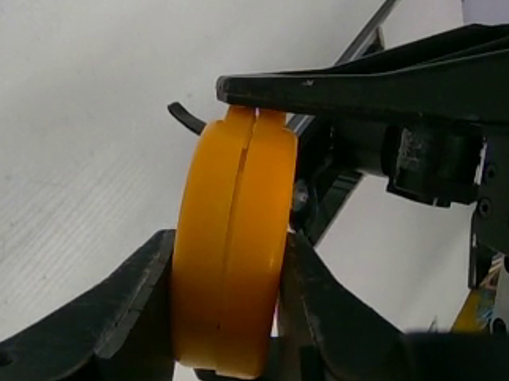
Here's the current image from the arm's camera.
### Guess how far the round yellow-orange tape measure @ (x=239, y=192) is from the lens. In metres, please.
About 0.13 m.

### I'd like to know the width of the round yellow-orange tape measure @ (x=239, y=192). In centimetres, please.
My estimate is 2 cm.

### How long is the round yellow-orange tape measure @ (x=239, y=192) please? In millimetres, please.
Roughly 57 mm at its longest.

